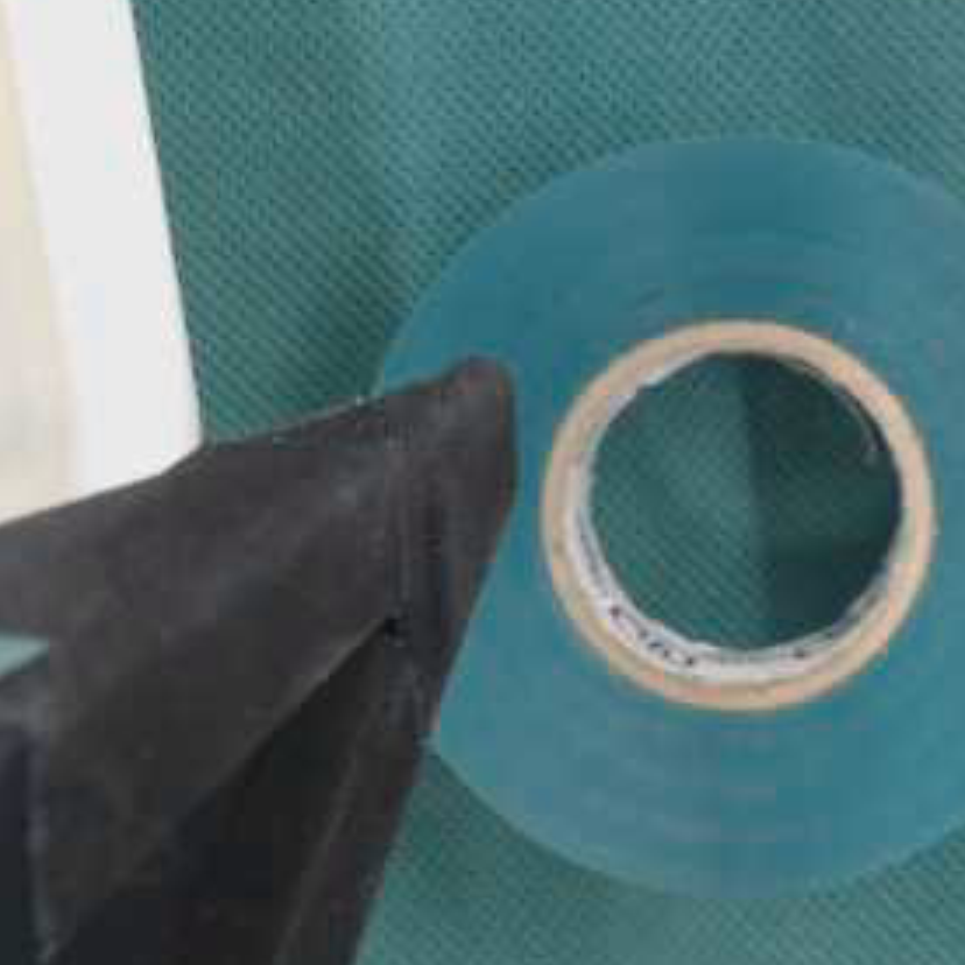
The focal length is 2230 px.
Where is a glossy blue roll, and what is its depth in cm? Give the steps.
Pixel: (659, 791)
Endpoints: (705, 143), (814, 887)
Apparent span = √((814 - 705)² + (887 - 143)²) = 752 px
Physical span ≈ 7.1 cm
Distance = focal length × physical span / apparent span = 2230 × 7.1 / 752 = 21.1 cm
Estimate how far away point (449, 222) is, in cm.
22.8
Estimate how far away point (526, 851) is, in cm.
22.8
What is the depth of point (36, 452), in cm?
22.3
